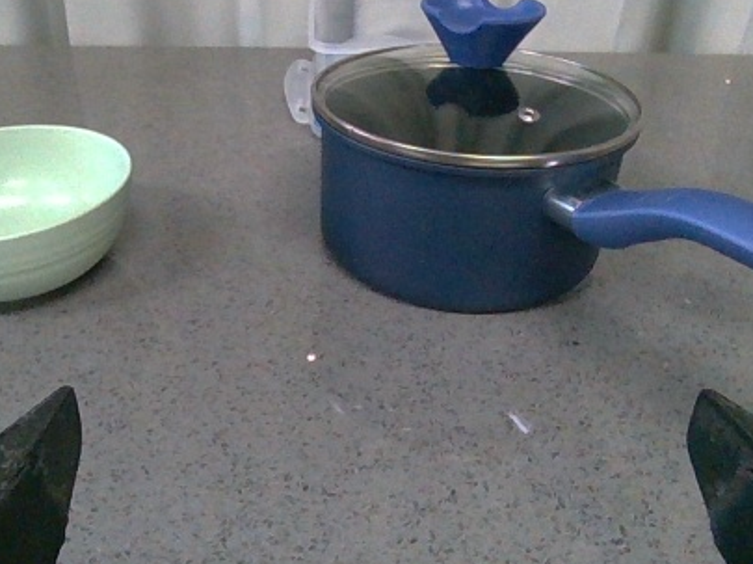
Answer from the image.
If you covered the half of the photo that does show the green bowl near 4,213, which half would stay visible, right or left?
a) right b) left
a) right
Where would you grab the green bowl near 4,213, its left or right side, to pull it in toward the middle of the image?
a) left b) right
b) right
